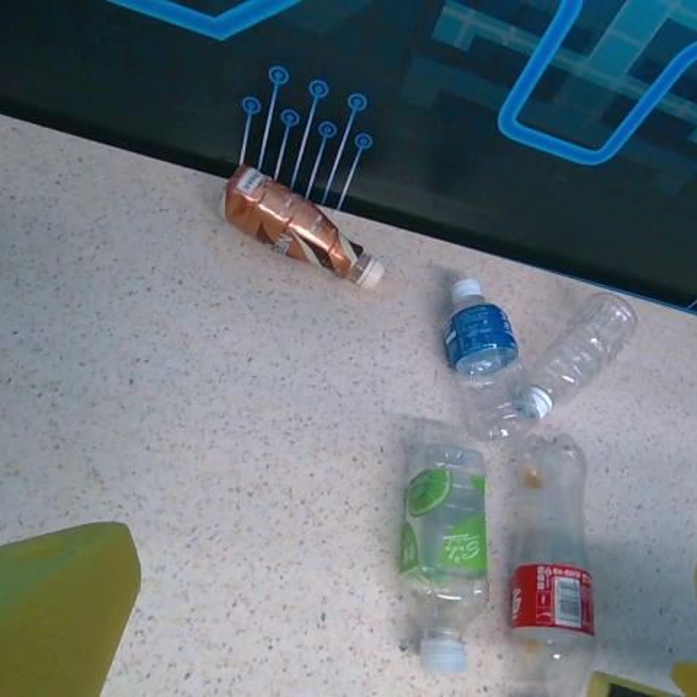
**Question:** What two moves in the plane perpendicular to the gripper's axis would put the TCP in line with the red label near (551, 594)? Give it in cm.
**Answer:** Shift 10.0 cm to the right and 27.8 cm down.

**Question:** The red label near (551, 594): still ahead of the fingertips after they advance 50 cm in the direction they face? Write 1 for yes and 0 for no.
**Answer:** 0

